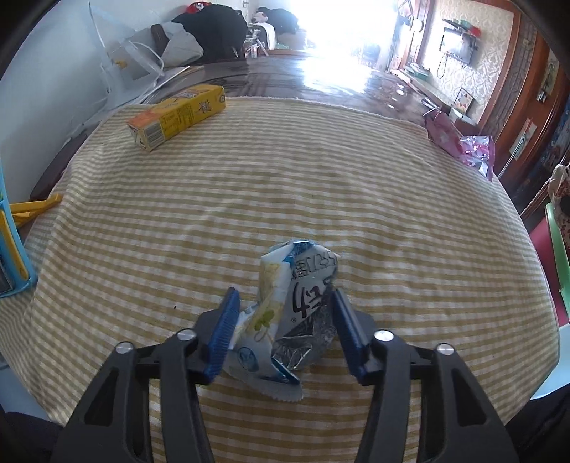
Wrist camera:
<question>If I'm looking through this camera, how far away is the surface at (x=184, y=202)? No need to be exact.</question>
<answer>Around 7 in.</answer>
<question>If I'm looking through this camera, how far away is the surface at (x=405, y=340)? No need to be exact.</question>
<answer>Around 5 in.</answer>
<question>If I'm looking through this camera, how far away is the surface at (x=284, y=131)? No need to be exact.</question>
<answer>Around 10 in.</answer>
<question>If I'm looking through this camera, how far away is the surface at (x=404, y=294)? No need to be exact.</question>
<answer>Around 6 in.</answer>
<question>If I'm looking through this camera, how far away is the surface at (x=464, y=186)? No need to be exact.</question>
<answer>Around 9 in.</answer>
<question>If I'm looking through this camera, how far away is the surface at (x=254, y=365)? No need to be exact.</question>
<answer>Around 4 in.</answer>
